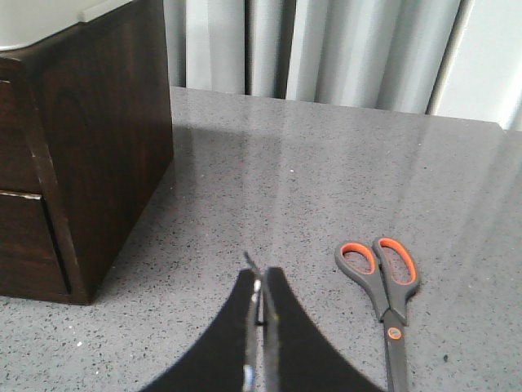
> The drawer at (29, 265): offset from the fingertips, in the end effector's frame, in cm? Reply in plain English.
In the end effector's own frame, reaching the drawer at (29, 265) takes a move of 17.8 cm to the left, 9.4 cm down and 17.3 cm forward.
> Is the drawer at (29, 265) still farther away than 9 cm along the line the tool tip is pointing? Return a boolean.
True
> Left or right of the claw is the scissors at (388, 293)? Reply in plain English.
With the gripper as reference, the scissors at (388, 293) sits to the right.
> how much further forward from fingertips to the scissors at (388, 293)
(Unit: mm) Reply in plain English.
Counting only the direction the gripper points, the scissors at (388, 293) is ahead of the jaw tips by 206 mm.
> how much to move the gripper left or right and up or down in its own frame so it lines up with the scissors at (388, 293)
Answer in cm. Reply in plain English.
To center the scissors at (388, 293) on the tool axis, the gripper moves 11.5 cm to the right and 14.6 cm down.
